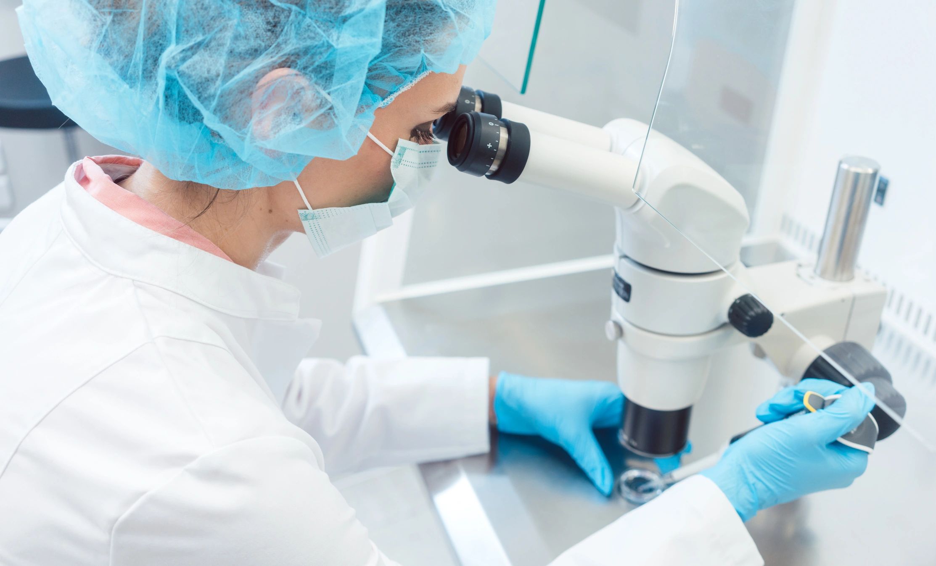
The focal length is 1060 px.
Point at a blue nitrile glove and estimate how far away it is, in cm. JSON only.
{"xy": [794, 448], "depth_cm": 77.3}
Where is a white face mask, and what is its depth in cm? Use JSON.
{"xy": [371, 214], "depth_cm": 80.7}
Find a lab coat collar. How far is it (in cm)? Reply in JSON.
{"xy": [173, 261], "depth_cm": 73.6}
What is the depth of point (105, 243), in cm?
73.2
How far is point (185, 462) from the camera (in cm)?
65.5
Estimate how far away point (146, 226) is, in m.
0.739
